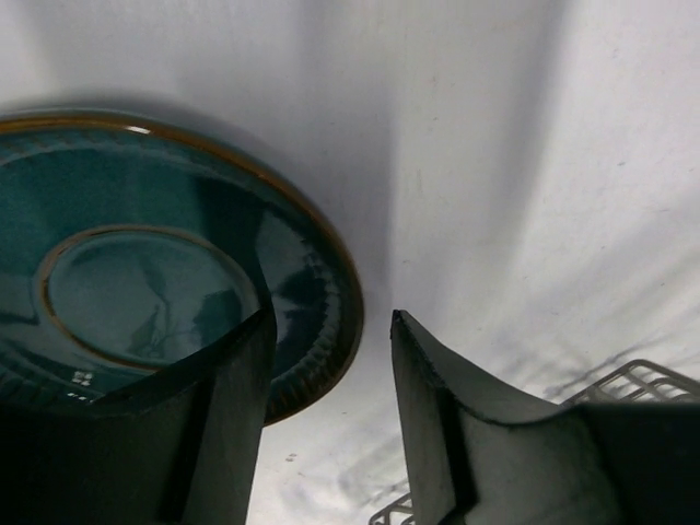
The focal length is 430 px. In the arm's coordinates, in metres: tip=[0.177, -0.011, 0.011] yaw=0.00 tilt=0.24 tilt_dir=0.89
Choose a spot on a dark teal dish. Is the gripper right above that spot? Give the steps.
Dark teal dish: pixel (147, 235)
Spot straight below the gripper: (330, 311)
Gap right in the image ≈ -0.053 m
Gap up in the image ≈ 0.035 m
Image right, in the arm's axes = (cos(yaw), sin(yaw)) = (cos(0.00), sin(0.00)) = (1.000, 0.000)
Image up, in the arm's axes = (-sin(yaw), cos(yaw)) = (0.000, 1.000)
Move = gap right · image right + gap up · image up = -0.053 · (1.000, 0.000) + 0.035 · (0.000, 1.000) = (-0.053, 0.035) m
Goal = tip + move = (0.177, -0.011) + (-0.053, 0.035) = (0.124, 0.024) m
Length of the move = √((-0.053)² + 0.035²) = 0.064 m
Lined up (within 0.02 m)? 0.064 ≥ 0.02, so no
